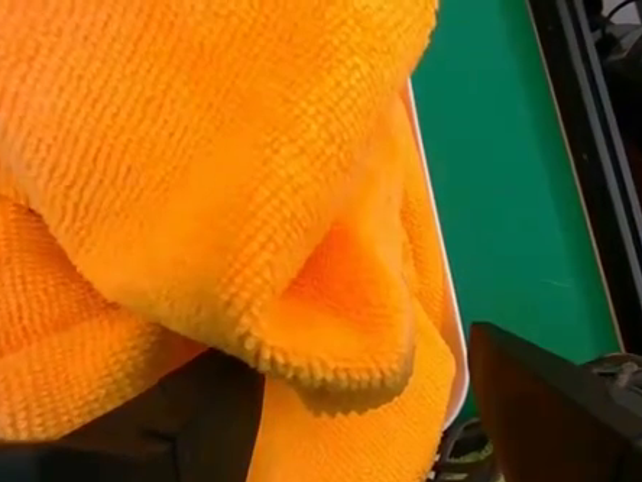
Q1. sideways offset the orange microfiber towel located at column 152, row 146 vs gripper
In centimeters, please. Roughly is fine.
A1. 4 centimeters left

